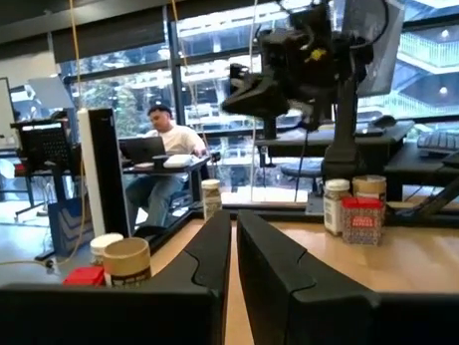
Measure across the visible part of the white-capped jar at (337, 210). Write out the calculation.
Physical span ≈ 11.2 cm
Edges: (337, 178), (337, 234)
Span in pixels = 234 − 178 = 56 px
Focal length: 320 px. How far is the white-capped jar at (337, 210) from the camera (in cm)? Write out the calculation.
Distance from the camera = focal length × physical span ÷ span in pixels = 320 × 11.2 ÷ 56 = 64.0 cm
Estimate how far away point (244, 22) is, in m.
3.157
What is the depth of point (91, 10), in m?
3.537
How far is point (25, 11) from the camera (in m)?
3.858
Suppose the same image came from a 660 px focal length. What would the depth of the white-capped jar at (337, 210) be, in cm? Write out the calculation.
Distance from the camera = focal length × physical span ÷ span in pixels = 660 × 11.2 ÷ 56 = 132.0 cm
